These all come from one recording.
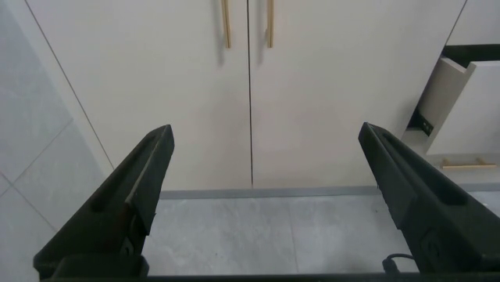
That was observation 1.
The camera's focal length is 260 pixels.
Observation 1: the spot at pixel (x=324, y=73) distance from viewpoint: 22.0 inches
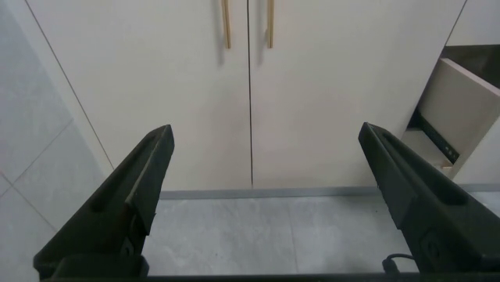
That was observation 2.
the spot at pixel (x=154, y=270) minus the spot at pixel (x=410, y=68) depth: 6.6 inches
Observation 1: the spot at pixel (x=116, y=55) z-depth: 20.7 inches
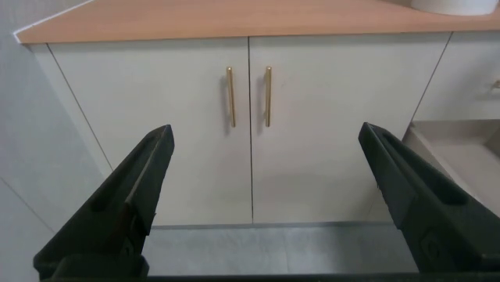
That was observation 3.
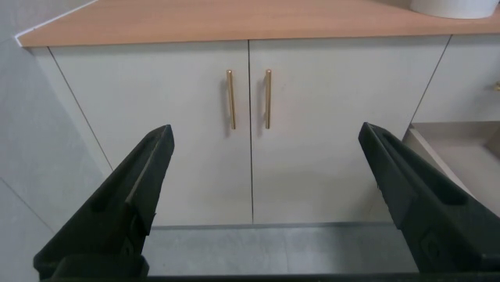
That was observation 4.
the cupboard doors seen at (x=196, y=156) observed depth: 27.8 inches
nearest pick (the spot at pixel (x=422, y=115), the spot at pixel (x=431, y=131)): the spot at pixel (x=422, y=115)
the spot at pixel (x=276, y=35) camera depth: 19.1 inches
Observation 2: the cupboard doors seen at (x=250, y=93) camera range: 23.2 inches
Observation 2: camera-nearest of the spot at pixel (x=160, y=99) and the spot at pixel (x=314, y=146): the spot at pixel (x=160, y=99)
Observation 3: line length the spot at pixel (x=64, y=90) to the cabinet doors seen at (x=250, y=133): 17.3 inches
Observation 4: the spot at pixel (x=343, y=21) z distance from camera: 20.7 inches
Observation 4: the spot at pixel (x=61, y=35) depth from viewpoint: 19.4 inches
